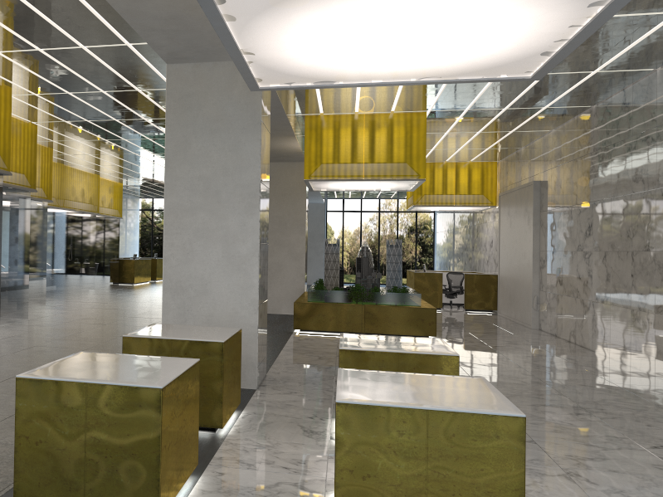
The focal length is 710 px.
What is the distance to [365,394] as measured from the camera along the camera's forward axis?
5.79 m

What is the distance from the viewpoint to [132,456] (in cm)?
552

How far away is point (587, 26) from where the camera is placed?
6.40m

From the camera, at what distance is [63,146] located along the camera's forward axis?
2440cm

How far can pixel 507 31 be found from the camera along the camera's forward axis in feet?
21.3

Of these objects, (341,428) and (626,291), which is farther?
(626,291)

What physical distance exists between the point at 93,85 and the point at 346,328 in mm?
9276

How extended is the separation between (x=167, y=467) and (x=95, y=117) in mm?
15229

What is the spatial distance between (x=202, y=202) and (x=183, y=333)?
10.6 ft

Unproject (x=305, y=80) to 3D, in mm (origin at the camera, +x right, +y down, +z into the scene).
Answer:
(-282, -1861, 8024)

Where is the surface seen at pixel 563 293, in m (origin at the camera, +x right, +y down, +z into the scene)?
(6.07, 1.21, 21.65)

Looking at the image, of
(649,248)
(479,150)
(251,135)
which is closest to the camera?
(251,135)

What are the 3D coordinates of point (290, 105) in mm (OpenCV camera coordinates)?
(-990, -3461, 17445)

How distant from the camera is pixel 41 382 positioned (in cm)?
554

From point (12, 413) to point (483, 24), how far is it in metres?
7.14

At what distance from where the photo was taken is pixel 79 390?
5530mm

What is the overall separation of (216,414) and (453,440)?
149 inches

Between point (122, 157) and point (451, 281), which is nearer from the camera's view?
point (122, 157)

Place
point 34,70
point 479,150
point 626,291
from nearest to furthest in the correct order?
1. point 34,70
2. point 626,291
3. point 479,150

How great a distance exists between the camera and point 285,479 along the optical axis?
23.4 feet

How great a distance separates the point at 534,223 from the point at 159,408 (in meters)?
20.1

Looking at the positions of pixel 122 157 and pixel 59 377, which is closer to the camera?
pixel 59 377

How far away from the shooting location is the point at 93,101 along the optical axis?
16.9m
